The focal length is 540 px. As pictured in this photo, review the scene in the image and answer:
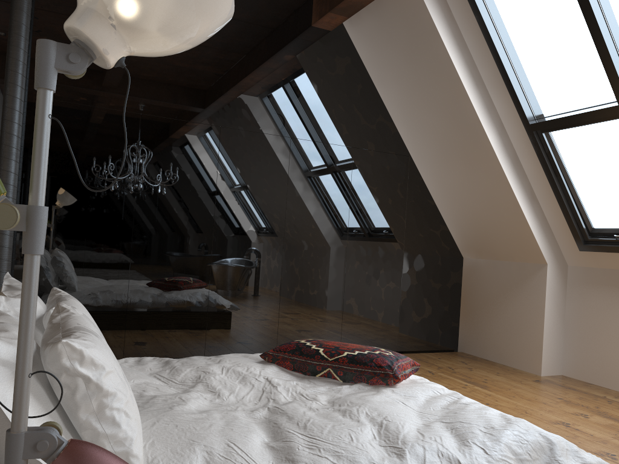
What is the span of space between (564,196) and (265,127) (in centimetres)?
263

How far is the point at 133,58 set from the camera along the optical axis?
4.31 metres

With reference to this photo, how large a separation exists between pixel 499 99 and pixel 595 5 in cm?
111

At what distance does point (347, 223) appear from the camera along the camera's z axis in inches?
203

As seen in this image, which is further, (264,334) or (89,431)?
(264,334)

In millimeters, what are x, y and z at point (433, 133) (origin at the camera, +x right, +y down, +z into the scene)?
(1154, -923, 5005)

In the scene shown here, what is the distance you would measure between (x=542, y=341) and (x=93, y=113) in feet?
14.0

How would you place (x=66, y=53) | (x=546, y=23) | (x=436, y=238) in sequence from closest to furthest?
(x=66, y=53) < (x=546, y=23) < (x=436, y=238)

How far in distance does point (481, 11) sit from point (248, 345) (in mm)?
3330

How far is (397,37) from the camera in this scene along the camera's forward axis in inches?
183

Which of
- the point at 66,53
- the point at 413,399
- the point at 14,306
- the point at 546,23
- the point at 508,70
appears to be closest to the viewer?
the point at 66,53

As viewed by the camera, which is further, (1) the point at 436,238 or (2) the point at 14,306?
(1) the point at 436,238

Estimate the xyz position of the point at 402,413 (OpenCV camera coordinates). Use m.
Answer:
(0.37, 0.72, 2.12)

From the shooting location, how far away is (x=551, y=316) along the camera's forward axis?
483 centimetres

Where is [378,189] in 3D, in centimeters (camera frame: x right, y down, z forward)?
(68, -42, 531)

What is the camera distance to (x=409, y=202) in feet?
18.0

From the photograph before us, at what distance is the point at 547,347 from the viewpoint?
4811mm

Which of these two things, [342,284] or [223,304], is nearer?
[223,304]

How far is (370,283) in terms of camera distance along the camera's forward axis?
5286 millimetres

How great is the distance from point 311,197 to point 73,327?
354cm

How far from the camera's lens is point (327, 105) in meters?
5.06

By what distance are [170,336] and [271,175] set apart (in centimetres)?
164

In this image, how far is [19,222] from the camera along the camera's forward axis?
31.7 inches
